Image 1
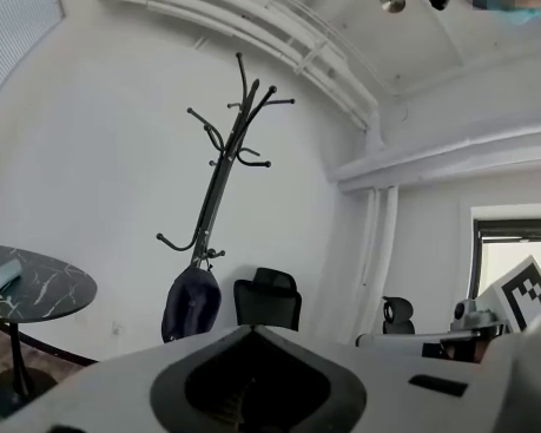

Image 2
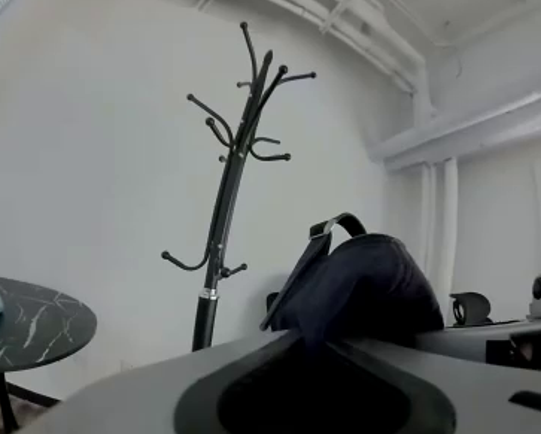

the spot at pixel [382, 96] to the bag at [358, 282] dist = 89.8 in
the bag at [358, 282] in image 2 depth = 3.9 in
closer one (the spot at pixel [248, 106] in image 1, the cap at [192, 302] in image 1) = the cap at [192, 302] in image 1
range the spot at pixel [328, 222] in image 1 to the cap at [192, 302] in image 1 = 60.0 in
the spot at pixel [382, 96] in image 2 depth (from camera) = 70.6 in
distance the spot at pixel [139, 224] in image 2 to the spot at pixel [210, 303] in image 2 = 28.9 in
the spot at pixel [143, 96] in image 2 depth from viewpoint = 43.8 in
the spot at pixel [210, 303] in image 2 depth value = 21.4 in
